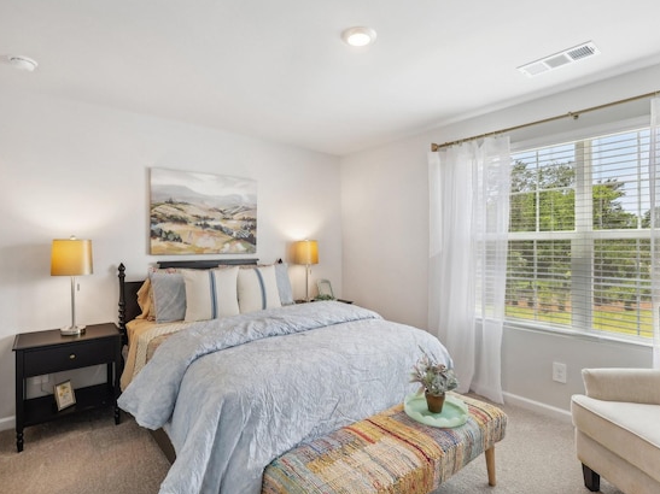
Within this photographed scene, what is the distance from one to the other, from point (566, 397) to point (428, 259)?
1.56 m

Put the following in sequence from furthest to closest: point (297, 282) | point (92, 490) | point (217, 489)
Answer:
point (297, 282) > point (92, 490) > point (217, 489)

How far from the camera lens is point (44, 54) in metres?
2.25

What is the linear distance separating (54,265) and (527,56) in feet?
11.2

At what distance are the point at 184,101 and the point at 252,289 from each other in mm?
1626

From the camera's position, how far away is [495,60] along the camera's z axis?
238cm

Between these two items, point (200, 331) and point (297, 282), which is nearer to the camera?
point (200, 331)

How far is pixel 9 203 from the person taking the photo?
2.71 metres

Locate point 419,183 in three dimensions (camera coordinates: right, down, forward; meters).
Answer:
(0.91, -0.65, 3.83)

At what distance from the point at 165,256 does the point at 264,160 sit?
1.44 metres

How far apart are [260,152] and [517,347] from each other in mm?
3084

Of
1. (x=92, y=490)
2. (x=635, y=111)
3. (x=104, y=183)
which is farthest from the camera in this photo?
(x=104, y=183)

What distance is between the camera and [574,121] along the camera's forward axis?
275cm

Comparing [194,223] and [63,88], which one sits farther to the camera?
[194,223]

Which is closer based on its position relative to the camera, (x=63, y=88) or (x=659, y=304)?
(x=659, y=304)

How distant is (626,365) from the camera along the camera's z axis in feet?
8.23

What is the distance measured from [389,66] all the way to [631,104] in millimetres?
1636

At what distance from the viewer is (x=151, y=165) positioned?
11.0ft

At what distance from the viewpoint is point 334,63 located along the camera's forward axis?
2391 mm

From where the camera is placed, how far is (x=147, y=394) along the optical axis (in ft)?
6.76

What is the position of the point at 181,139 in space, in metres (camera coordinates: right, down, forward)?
(-1.38, -1.00, 3.49)

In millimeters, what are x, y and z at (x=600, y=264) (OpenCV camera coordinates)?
(1928, 125, 2684)

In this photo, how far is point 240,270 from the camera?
10.8 feet
